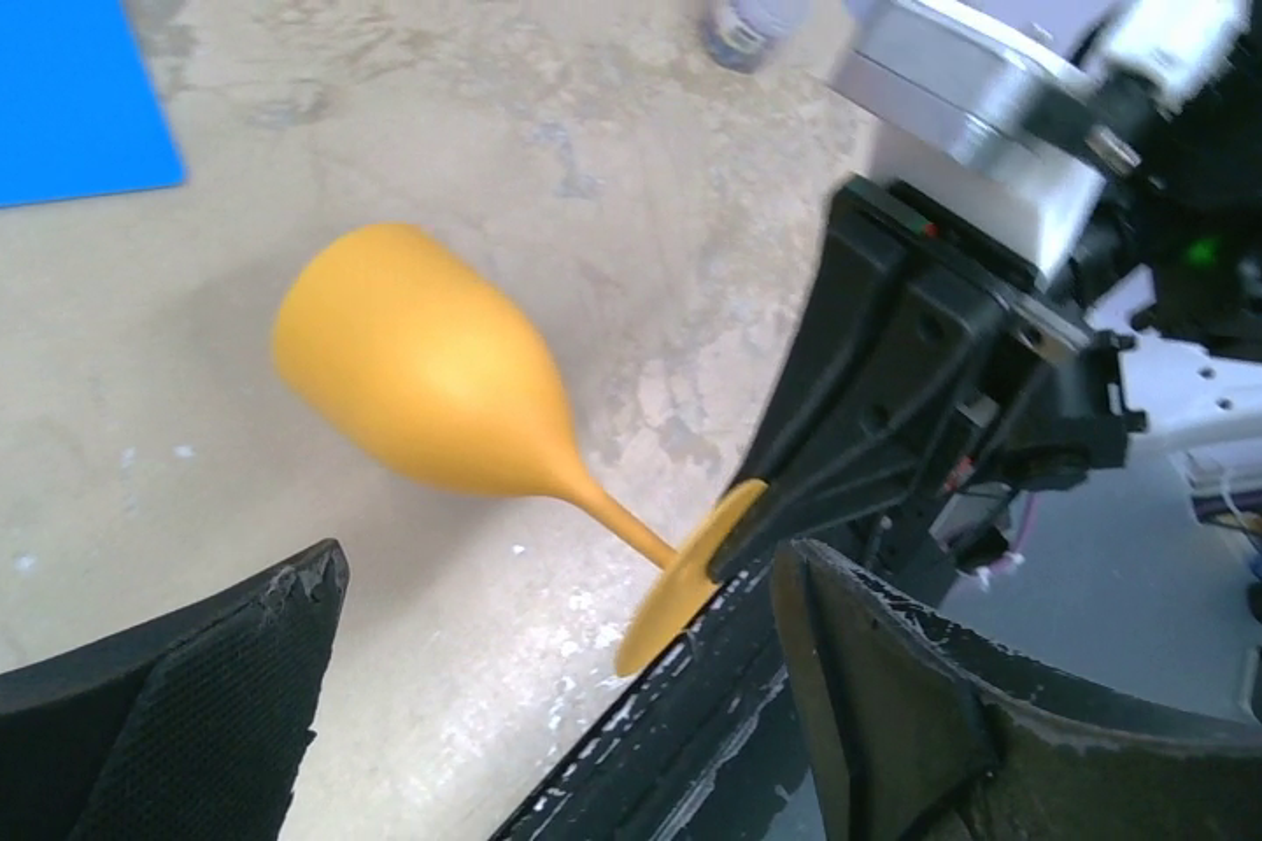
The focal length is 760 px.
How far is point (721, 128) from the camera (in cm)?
54.1
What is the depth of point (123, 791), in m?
0.08
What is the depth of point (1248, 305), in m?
0.23
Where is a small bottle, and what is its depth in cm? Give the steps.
Pixel: (749, 42)
Edge pixels: (703, 36), (789, 36)
Size in the image = 789 - 703 = 86 px
Real size ≈ 6.1 cm
Distance = focal length · real size / size in the image = 760 · 6.1 / 86 = 53.9 cm
